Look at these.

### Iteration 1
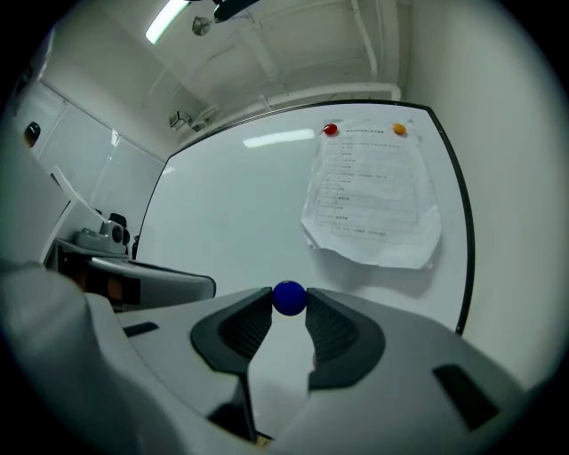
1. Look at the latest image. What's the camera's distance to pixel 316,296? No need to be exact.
approximately 89 mm
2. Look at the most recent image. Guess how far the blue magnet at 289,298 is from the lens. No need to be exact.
approximately 105 mm

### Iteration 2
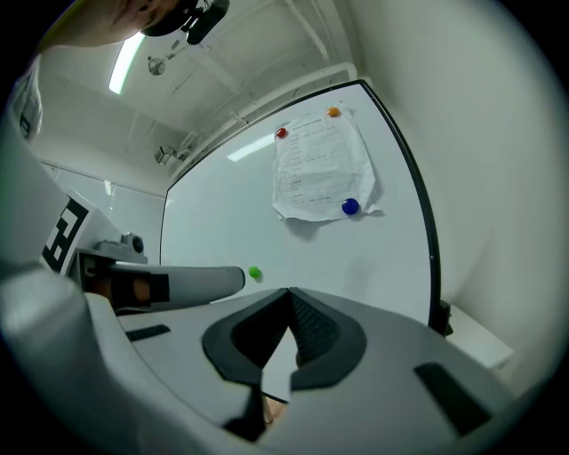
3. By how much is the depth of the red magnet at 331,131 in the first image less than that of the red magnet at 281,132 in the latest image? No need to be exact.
83 mm
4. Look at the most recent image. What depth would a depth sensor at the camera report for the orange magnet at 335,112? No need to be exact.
approximately 257 mm
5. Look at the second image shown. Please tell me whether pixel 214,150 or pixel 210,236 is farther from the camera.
pixel 214,150
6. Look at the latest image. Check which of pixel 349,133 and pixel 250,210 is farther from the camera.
pixel 250,210
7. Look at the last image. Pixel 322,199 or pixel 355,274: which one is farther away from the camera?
pixel 322,199
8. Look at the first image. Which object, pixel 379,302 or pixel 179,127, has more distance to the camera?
pixel 179,127
